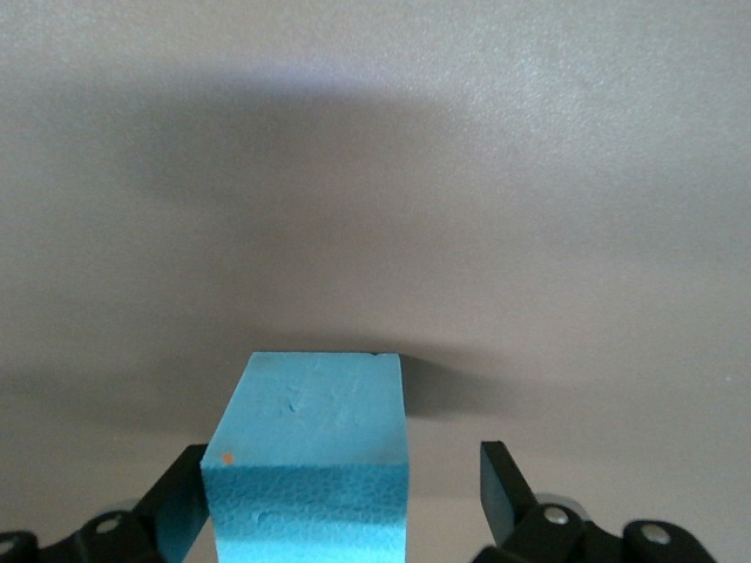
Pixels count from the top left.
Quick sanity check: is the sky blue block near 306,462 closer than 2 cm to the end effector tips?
No
